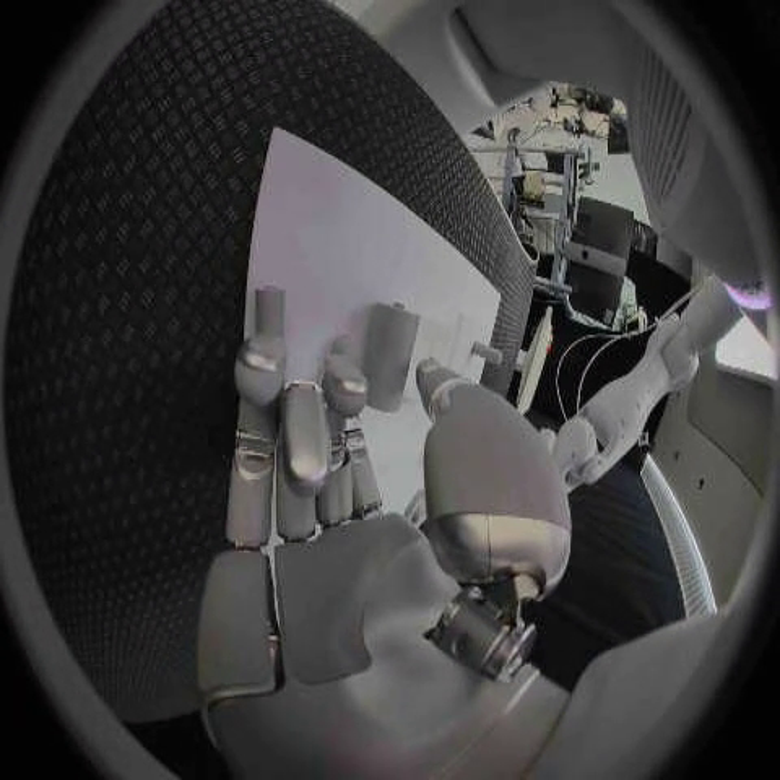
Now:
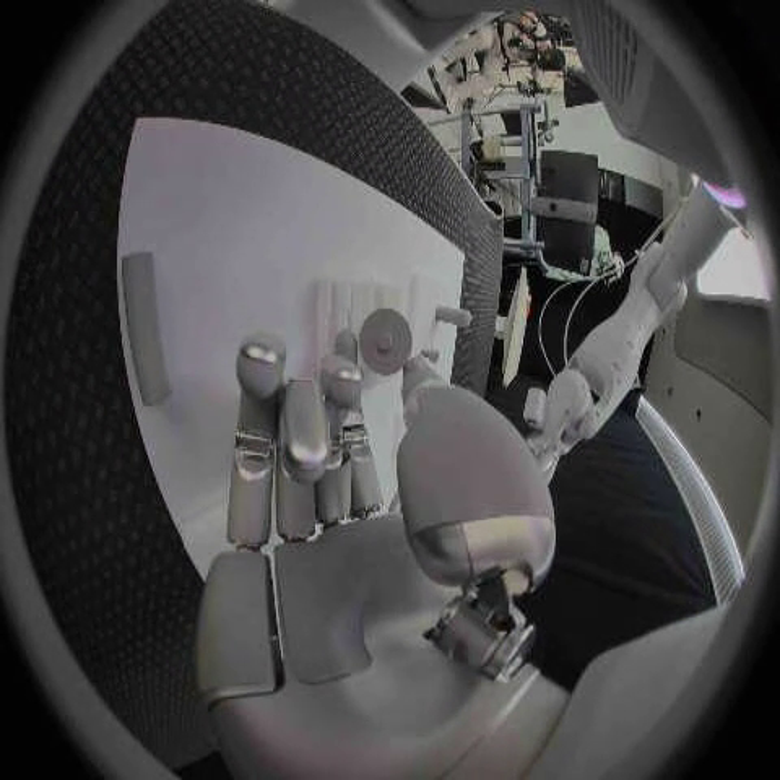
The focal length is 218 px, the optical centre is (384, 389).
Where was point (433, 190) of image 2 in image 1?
[479, 233]
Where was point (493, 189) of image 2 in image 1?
[529, 225]
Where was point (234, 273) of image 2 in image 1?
[328, 287]
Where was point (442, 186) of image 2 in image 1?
[488, 229]
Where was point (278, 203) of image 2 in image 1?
[368, 235]
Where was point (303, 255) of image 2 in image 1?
[380, 283]
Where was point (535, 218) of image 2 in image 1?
[566, 261]
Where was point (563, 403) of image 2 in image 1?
[570, 446]
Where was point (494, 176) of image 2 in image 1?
[532, 213]
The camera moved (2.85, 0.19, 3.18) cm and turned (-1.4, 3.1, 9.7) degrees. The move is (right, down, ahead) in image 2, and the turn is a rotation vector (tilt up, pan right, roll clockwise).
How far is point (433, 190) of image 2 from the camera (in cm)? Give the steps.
Match in image 1: (479, 233)
Lens distortion: too large to triangulate
Depth: about 22.0 cm
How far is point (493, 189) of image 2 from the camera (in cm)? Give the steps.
Match in image 1: (529, 225)
Lens distortion: too large to triangulate
Depth: about 100.0 cm
